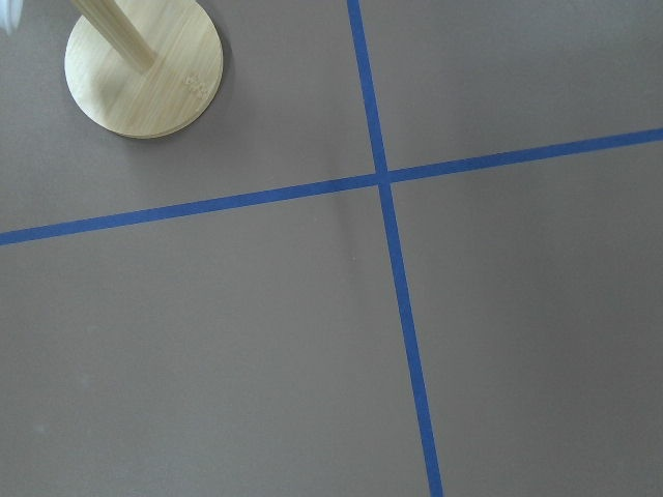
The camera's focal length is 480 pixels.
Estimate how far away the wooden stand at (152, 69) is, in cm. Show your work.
True size: about 12.6 cm
Edges: (65, 69), (222, 69)
Apparent size = 222 - 65 = 157 px
Distance = focal length * true size / apparent size = 480 * 12.6 / 157 = 38.5 cm
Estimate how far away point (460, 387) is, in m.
0.38
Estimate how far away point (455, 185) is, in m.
0.39
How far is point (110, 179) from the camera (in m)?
0.39
